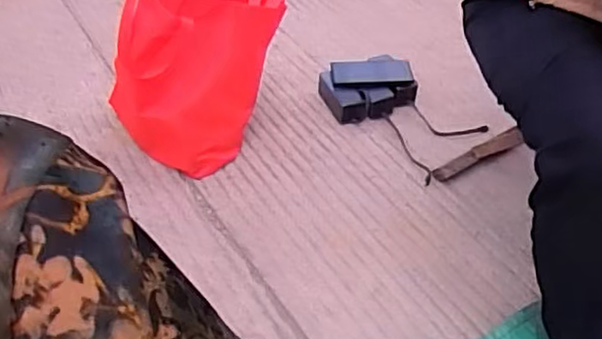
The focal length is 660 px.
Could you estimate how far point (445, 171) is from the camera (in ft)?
4.09

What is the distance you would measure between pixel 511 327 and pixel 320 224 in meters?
0.35

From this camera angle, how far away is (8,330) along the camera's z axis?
0.514ft

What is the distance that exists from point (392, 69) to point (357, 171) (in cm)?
27.3

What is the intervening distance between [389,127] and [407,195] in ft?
0.63

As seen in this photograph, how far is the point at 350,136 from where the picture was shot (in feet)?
4.37

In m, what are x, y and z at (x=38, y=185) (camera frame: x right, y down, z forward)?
(-0.070, 0.004, 0.173)

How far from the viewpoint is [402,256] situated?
43.62 inches

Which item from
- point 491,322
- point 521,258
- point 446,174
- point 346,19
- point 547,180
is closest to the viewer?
point 547,180

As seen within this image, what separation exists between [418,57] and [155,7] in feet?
2.42

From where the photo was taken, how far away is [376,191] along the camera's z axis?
1217 mm

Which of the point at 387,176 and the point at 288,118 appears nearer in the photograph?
the point at 387,176

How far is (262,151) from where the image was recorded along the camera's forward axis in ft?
4.22

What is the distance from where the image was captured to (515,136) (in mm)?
1287

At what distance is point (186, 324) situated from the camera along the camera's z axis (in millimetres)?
204

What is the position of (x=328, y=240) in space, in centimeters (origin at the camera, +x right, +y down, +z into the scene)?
(4.6, 12.1, 111.5)

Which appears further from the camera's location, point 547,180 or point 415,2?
point 415,2

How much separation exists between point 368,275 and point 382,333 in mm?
110

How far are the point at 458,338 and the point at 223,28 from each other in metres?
0.66

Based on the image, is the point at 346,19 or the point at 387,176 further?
the point at 346,19

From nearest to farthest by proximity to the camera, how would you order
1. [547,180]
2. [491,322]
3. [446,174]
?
[547,180], [491,322], [446,174]

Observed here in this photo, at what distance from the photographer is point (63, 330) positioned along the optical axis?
0.526ft

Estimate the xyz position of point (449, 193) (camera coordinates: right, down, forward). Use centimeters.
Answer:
(27.3, 4.3, 121.8)
